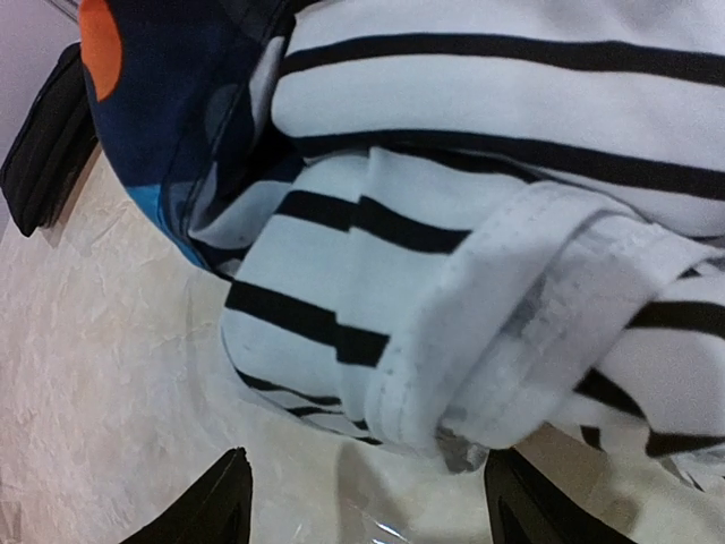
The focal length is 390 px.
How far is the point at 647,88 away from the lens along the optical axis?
0.041 m

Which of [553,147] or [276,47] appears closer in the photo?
[553,147]

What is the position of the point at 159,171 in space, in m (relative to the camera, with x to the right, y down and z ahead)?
(-0.038, -0.018, 0.064)

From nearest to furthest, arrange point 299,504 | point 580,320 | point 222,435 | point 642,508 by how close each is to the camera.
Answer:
point 580,320 < point 642,508 < point 299,504 < point 222,435

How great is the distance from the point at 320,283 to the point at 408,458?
0.353 feet

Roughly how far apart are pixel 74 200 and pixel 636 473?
45.4 cm

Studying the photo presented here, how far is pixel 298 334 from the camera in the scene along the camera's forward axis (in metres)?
0.060

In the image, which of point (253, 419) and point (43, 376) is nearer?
point (253, 419)

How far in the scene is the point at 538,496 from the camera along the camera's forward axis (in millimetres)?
64

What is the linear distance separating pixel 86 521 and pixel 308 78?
0.329 m

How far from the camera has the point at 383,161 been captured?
0.200ft

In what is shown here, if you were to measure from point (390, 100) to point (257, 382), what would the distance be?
55 millimetres

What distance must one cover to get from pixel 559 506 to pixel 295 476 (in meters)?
0.123

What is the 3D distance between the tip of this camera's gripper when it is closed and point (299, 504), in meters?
0.079

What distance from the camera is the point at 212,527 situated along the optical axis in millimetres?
66

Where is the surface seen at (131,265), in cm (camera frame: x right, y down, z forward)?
(-15.8, -0.3, 23.0)

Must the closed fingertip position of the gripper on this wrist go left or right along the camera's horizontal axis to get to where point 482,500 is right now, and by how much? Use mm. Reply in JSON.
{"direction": "right", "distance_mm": 43}

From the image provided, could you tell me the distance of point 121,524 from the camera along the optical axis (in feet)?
0.598

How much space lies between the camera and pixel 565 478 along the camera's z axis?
0.371 ft

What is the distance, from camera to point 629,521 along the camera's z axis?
0.098m

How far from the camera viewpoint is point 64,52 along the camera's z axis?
0.365m

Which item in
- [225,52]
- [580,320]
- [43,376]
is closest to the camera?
[580,320]

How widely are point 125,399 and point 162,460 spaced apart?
0.166 ft

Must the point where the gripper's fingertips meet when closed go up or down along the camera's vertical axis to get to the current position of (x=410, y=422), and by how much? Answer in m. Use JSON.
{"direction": "up", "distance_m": 0.031}

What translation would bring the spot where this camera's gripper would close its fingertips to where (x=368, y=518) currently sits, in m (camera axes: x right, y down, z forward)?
(0.001, 0.048, 0.042)

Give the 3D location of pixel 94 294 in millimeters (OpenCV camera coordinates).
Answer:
(-203, 18, 243)

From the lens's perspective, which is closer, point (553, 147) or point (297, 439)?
point (553, 147)
